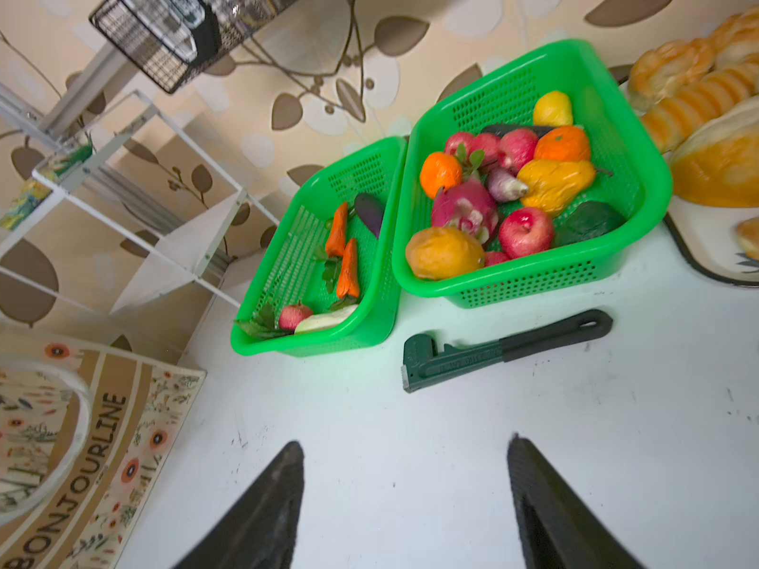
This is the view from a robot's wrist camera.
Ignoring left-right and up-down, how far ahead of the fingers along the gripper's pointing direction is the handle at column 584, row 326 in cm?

Around 19.6cm forward.

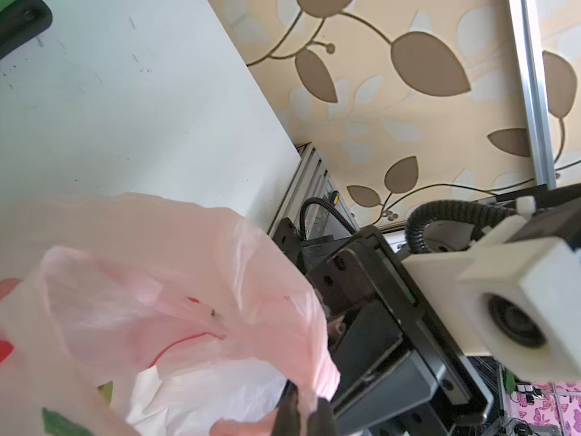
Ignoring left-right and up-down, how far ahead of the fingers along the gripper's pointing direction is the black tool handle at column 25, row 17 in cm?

Around 28.9cm forward.

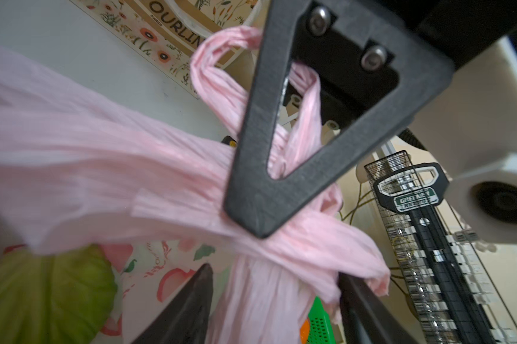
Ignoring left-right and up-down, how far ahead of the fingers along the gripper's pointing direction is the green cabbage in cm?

Around 3.3cm forward.

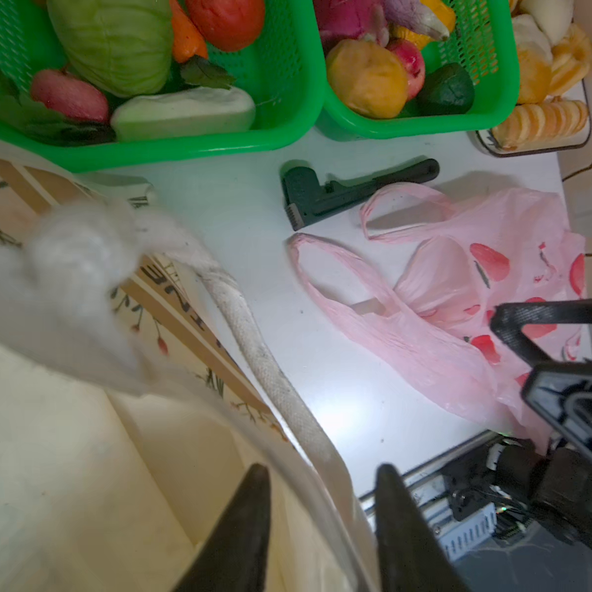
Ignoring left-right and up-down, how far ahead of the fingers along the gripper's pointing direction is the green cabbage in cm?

Around 24.3cm forward.

